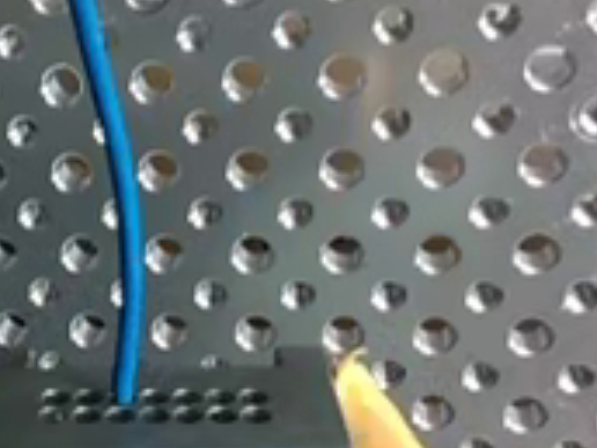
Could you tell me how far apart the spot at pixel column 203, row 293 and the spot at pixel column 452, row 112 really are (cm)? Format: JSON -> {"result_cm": 7}
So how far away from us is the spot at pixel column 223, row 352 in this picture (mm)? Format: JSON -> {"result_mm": 247}
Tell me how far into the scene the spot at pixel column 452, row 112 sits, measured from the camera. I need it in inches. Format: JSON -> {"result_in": 9}
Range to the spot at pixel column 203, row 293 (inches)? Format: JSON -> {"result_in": 10}
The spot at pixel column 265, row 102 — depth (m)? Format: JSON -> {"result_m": 0.22}
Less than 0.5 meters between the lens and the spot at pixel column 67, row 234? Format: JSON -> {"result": true}
